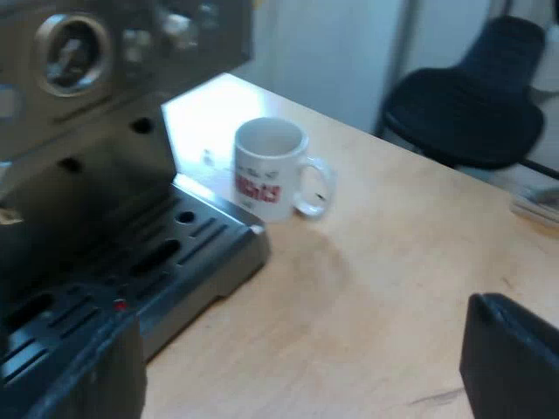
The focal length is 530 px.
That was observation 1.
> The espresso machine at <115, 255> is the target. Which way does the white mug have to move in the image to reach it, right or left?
left
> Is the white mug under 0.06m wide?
no
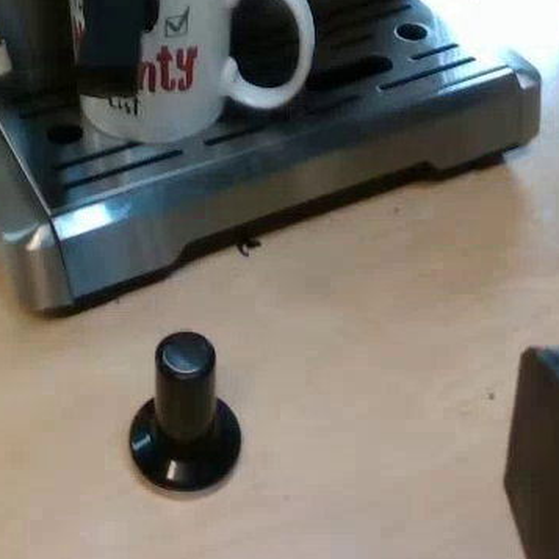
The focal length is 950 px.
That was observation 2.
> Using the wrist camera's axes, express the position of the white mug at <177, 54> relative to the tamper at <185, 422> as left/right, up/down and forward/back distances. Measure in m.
left 0.004m, then up 0.162m, then forward 0.061m
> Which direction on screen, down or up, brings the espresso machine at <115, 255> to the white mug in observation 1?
up
